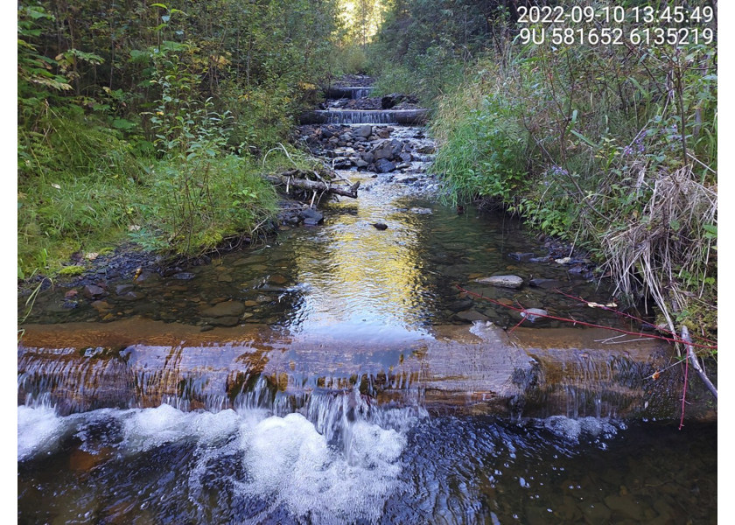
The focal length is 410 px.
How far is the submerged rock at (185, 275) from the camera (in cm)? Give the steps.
Edges: (173, 275), (194, 276)
Real size: about 19.3 cm
Size in pixels = sqrt((194 - 173)^2 + (276 - 275)^2) = 21 px
Depth = focal length * real size / size in pixels = 410 * 19.3 / 21 = 376.8 cm
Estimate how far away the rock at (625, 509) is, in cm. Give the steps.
Edges: (604, 499), (642, 517)
Real size: about 18.3 cm
Size in pixels = sqrt((642 - 604)^2 + (517 - 499)^2) = 42 px
Depth = focal length * real size / size in pixels = 410 * 18.3 / 42 = 178.6 cm
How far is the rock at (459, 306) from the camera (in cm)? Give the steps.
Edges: (448, 308), (473, 302)
Real size: about 20.1 cm
Size in pixels = sqrt((473 - 448)^2 + (308 - 302)^2) = 26 px
Depth = focal length * real size / size in pixels = 410 * 20.1 / 26 = 317.0 cm
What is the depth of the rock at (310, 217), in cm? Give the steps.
Edges: (300, 216), (323, 216)
Real size: about 30.2 cm
Size in pixels = 323 - 300 = 23 px
Depth = focal length * real size / size in pixels = 410 * 30.2 / 23 = 538.3 cm
